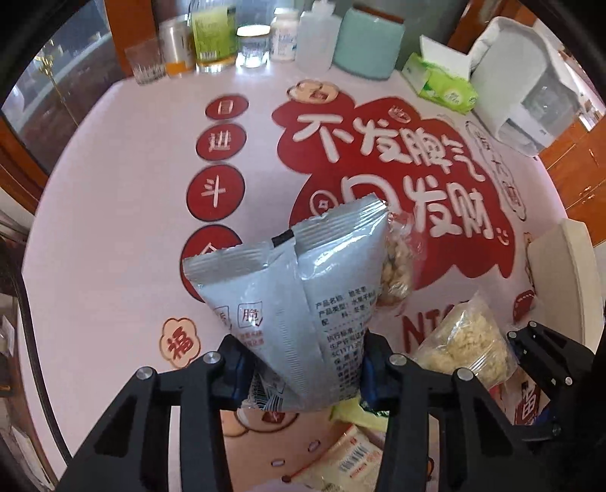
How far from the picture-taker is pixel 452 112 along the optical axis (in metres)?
0.310

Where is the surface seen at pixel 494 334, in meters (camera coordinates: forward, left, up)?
(0.115, -0.135, -0.054)

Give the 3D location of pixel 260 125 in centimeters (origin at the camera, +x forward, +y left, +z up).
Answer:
(22.5, 4.6, 14.5)

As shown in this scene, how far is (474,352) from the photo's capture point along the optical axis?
11.0cm

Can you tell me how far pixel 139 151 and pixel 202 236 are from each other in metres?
0.152

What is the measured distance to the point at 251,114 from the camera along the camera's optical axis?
0.230m

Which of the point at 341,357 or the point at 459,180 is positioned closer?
the point at 341,357

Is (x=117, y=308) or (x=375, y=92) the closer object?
(x=117, y=308)

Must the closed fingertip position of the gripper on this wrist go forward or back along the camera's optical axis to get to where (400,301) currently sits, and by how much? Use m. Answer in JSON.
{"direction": "forward", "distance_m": 0.021}

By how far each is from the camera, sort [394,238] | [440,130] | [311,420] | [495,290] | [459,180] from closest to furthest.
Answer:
[311,420]
[394,238]
[495,290]
[459,180]
[440,130]

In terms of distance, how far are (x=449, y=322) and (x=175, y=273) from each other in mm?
197

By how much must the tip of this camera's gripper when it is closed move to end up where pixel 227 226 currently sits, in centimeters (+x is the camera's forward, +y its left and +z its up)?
(5.1, 6.0, 5.9)

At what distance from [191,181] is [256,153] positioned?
69 millimetres

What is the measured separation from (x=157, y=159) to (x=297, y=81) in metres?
0.222

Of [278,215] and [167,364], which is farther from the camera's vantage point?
[278,215]

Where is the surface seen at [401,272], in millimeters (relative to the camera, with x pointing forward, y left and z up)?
(156, -71, -11)

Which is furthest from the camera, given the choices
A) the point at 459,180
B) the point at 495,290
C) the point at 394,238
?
the point at 459,180

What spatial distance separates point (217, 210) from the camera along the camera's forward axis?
18.5 centimetres

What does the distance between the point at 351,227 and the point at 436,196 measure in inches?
7.65

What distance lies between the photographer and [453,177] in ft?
0.785

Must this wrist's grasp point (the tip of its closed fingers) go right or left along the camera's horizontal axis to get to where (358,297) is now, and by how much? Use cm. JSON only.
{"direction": "right", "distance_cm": 2.1}

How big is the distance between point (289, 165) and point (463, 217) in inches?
7.97

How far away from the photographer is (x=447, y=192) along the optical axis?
0.227m

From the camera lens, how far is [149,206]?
18.0 centimetres

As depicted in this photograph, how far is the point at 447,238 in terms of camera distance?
0.674 feet

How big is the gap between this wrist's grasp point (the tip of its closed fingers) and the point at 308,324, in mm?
53

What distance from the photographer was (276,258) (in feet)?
0.283
